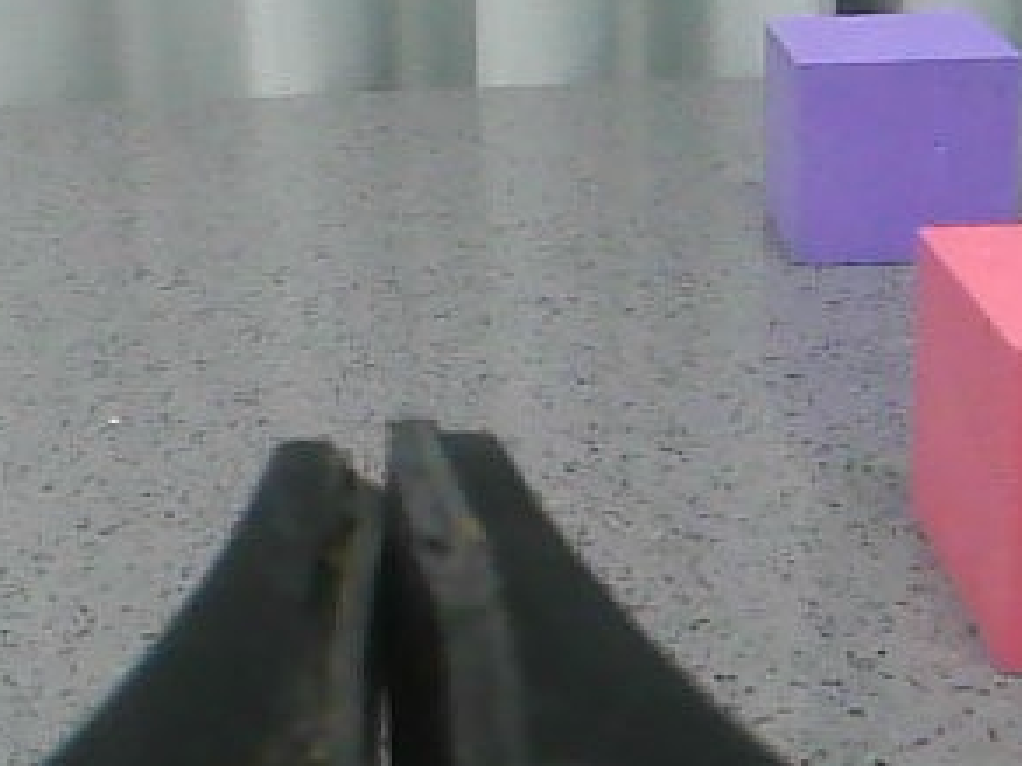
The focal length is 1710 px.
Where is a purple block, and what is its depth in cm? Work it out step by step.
Pixel: (890, 113)
Edge pixels: (894, 15), (894, 260)
Size in pixels = 260 - 15 = 245 px
Real size ≈ 7.3 cm
Distance from the camera = focal length * real size / size in pixels = 1710 * 7.3 / 245 = 51.0 cm
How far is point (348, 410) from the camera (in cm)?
41.2
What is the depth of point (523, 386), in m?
0.420
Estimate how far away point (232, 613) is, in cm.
9.2
